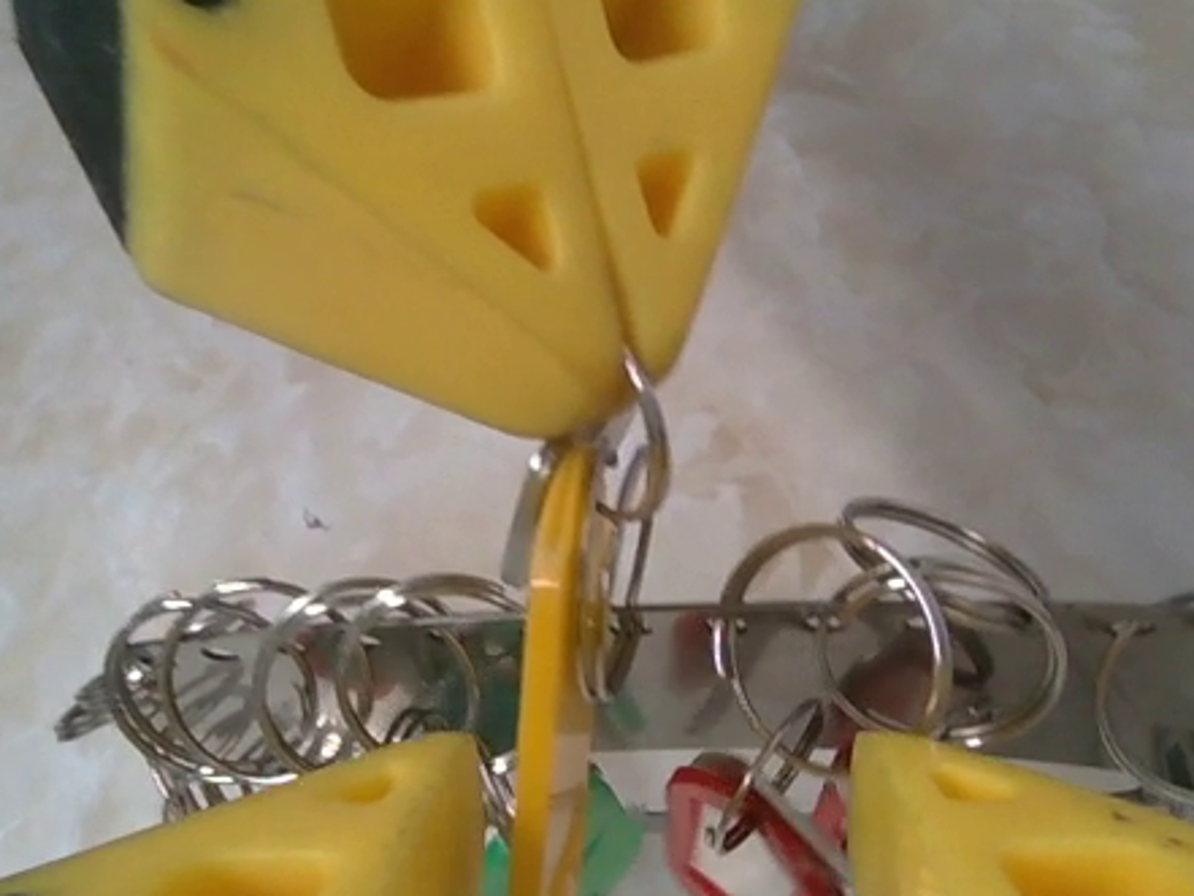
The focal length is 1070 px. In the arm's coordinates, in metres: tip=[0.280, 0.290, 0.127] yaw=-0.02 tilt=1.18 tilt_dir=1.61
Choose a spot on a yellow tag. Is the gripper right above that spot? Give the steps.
Yellow tag: at (559, 726)
Going straight down, the gripper lands: below the image
Error right in the image: about -0.006 m
Error up in the image: about -0.001 m
Image right, in the arm's axes = (cos(yaw), sin(yaw)) = (cos(-0.02), sin(-0.02)) = (1.000, -0.020)
Image up, in the arm's axes = (-sin(yaw), cos(yaw)) = (0.020, 1.000)
Move = error right * image right + error up * image up = -0.006 * (1.000, -0.020) + (-0.001) * (0.020, 1.000) = (-0.006, -0.001) m
Goal = tip + move = (0.280, 0.290) + (-0.006, -0.001) = (0.274, 0.289) m
Length of the move = sqrt((-0.006)^2 + (-0.001)^2) = 0.006 m
Lined up (within 0.02 m)? 0.006 < 0.02, so yes
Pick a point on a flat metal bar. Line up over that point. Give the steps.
Flat metal bar: at (1070, 623)
Going straight down, the gripper lands: below the image
Error right in the image: about 0.043 m
Error up in the image: about 0.023 m
Image right, in the arm's axes = (cos(yaw), sin(yaw)) = (cos(-0.02), sin(-0.02)) = (1.000, -0.020)
Image up, in the arm's axes = (-sin(yaw), cos(yaw)) = (0.020, 1.000)
Move = error right * image right + error up * image up = 0.043 * (1.000, -0.020) + 0.023 * (0.020, 1.000) = (0.043, 0.022) m
Goal = tip + move = (0.280, 0.290) + (0.043, 0.022) = (0.323, 0.312) m
Length of the move = sqrt(0.043^2 + 0.022^2) = 0.048 m
Already lined up (within 0.02 m)? 0.048 >= 0.02, so no
